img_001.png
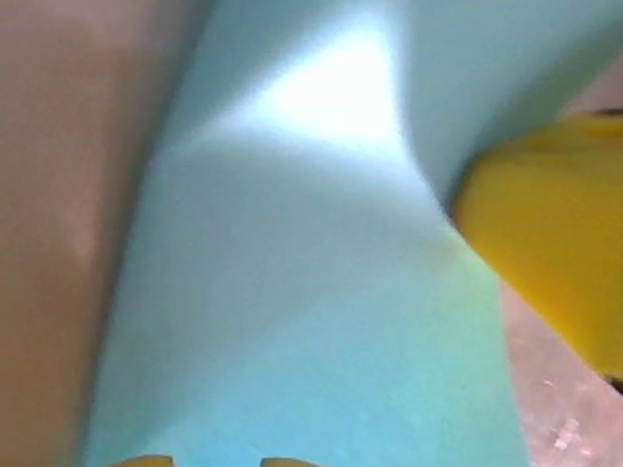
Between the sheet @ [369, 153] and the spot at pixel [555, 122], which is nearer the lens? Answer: sheet @ [369, 153]
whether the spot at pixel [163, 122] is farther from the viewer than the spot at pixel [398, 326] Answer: No
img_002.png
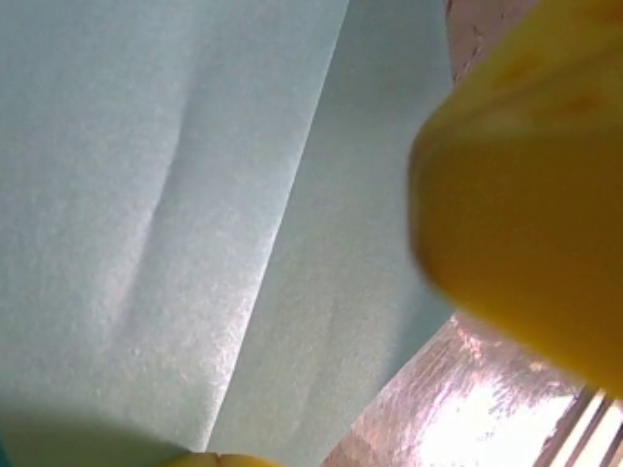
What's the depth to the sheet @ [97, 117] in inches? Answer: 2.8
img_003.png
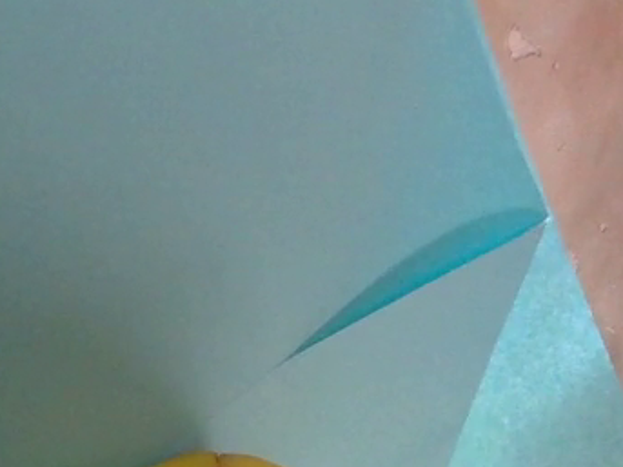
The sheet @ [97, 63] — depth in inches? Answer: 2.9
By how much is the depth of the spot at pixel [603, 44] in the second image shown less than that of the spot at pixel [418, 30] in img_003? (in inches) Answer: 1.9
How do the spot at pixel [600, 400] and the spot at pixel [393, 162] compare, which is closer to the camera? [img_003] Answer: spot at pixel [393, 162]
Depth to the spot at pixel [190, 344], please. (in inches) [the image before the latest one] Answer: 3.5
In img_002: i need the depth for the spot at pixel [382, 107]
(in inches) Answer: 4.5
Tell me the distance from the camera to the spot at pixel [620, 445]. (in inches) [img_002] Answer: 11.6
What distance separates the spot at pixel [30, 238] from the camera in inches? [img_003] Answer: 2.8
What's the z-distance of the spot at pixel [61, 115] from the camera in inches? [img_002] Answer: 2.7
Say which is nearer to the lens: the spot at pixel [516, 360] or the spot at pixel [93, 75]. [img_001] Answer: spot at pixel [93, 75]
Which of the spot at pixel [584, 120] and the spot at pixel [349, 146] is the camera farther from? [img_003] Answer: spot at pixel [584, 120]
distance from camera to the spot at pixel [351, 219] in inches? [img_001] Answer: 4.5
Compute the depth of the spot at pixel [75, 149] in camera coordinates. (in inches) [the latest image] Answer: 2.9
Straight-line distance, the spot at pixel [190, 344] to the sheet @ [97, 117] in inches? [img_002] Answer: 1.3
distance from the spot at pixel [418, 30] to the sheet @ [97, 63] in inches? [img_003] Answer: 2.3
